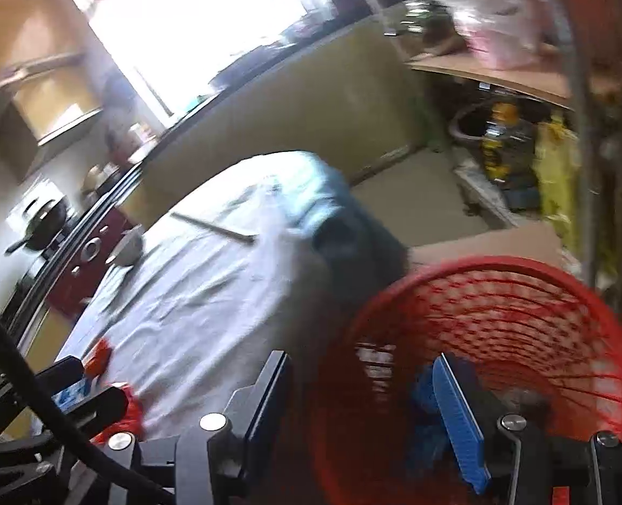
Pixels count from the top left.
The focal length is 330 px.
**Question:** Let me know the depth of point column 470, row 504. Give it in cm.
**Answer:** About 20.2cm.

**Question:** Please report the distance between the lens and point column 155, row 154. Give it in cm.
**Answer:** About 149.7cm.

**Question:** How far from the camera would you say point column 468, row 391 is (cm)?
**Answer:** About 8.3cm.

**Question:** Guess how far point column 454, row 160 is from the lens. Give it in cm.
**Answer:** About 98.7cm.

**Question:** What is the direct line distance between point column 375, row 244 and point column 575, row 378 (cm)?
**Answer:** About 27.8cm.

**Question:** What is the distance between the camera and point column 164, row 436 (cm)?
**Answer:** About 24.6cm.

